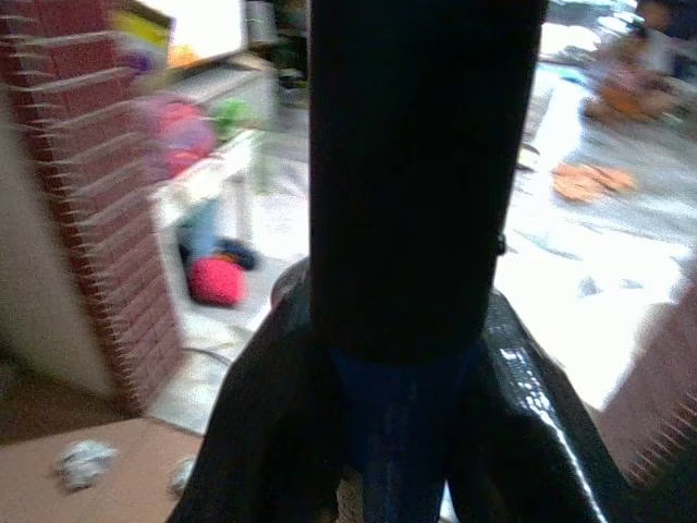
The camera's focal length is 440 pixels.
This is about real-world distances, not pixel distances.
<question>The point at (346, 375) from the point at (108, 125), distance? A rough figure will do.</question>
<answer>Best guess: 73 centimeters.</answer>
<question>depth from camera for the point at (369, 423)
A rough figure will do.</question>
<answer>About 6 centimeters.</answer>
<question>Camera distance of the point at (302, 325)? A rough figure will do.</question>
<answer>The point at (302, 325) sits about 6 centimeters away.</answer>
<question>How far into the scene is the point at (679, 316), counting from the camera? A rough figure will do.</question>
<answer>Roughly 59 centimeters from the viewpoint.</answer>
